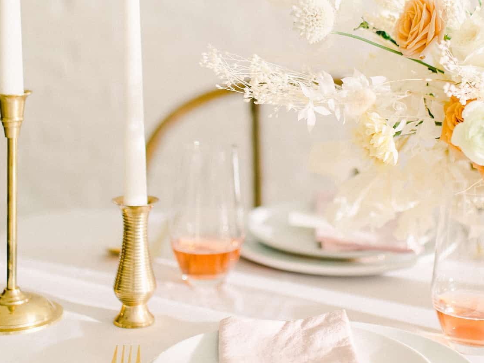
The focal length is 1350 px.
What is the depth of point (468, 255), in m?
1.184
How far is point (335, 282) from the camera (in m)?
1.408
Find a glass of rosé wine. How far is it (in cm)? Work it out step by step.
Location: (476, 269)
Opposite edges: (474, 352), (480, 190)
Apparent span = sqrt((480 - 474)**2 + (352 - 190)**2) = 162 px
Physical span ~ 14.2 cm
Distance = focal length * physical span / apparent span = 1350 * 14.2 / 162 = 118.3 cm
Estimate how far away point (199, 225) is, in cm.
136.9
